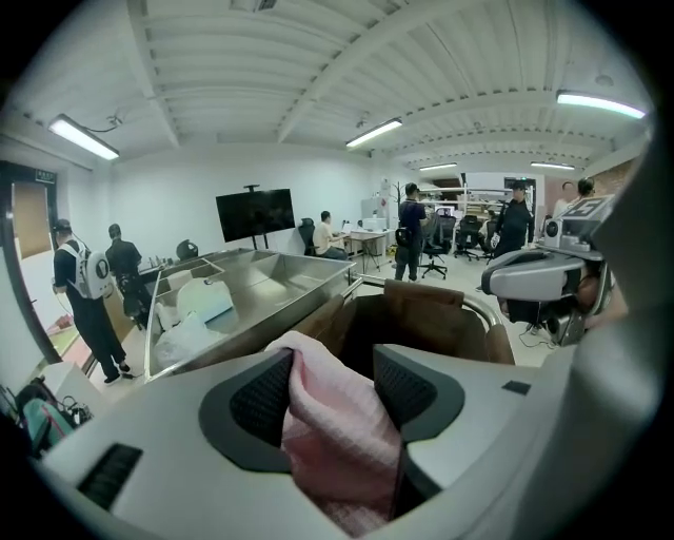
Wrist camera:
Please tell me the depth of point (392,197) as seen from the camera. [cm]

429.8

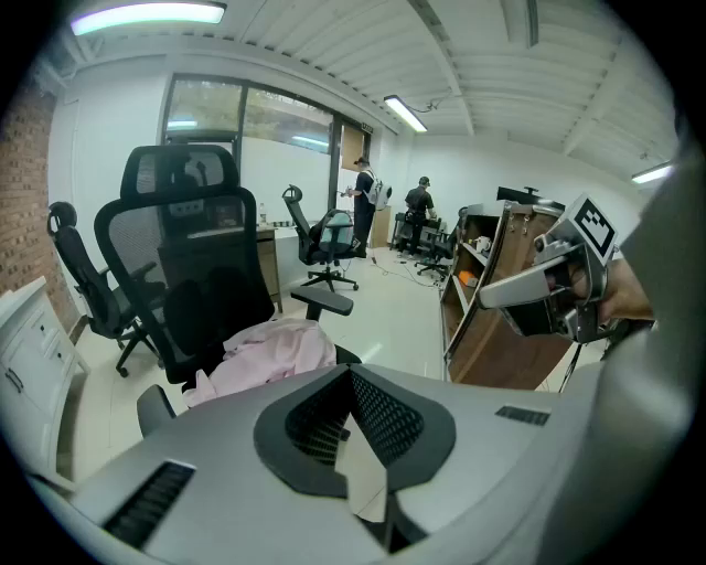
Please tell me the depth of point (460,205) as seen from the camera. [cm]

278.0

